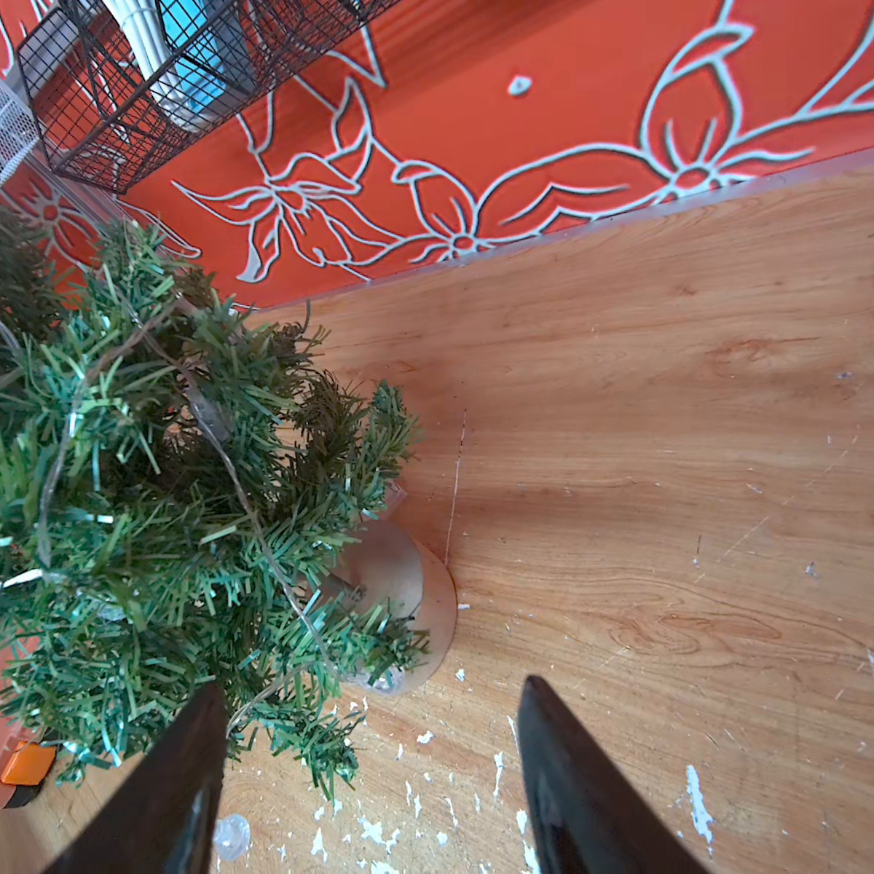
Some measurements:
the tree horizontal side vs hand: Left.
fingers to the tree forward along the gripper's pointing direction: 8.6 centimetres.
